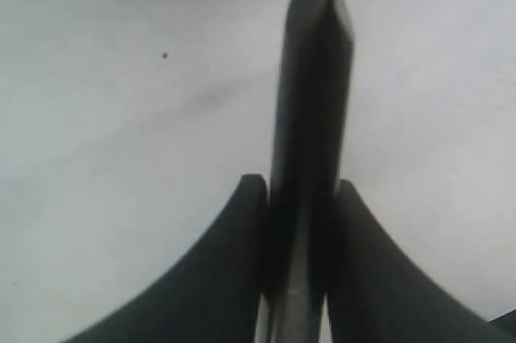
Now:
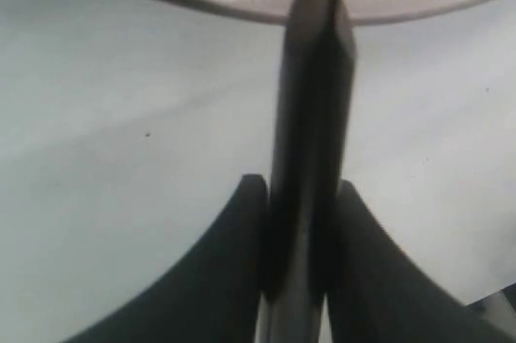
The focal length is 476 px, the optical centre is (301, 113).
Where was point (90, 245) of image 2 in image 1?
[126, 188]
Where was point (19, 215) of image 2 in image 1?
[40, 153]
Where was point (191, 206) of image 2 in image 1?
[225, 140]
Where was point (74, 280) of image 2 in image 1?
[119, 228]
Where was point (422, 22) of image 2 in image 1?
out of view
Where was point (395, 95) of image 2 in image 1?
out of view
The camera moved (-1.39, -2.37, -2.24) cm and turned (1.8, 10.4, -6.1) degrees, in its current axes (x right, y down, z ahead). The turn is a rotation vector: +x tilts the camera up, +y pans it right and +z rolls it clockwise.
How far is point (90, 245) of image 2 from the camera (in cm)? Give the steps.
Match in image 1: (126, 188)
Lens distortion: small
Without the rotation = (126, 188) rotated by (-1.8, -10.4, 6.1) degrees = (10, 185)
Parallax in x = 10 - 90 = -80 px
Pixels from centre = 10 - 301 = -291 px
Depth = (focal length * move right - pixels from centre * move ahead) / parallax = (476 * (-1.39) - (-291) * (-2.24)) / (-80) = (-661.64 - 651.84) / (-80) = -1313.48 / (-80) = 16.4 cm
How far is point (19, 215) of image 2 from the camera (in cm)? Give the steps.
Match in image 1: (40, 153)
Lens distortion: small
Without the rotation = (40, 153) rotated by (-1.8, -10.4, 6.1) degrees = (-91, 138)
Parallax in x = -91 - 19 = -110 px
Pixels from centre = -91 - 301 = -392 px
Depth = (focal length * move right - pixels from centre * move ahead) / parallax = (476 * (-1.39) - (-392) * (-2.24)) / (-110) = (-661.64 - 878.08) / (-110) = -1539.72 / (-110) = 14.0 cm
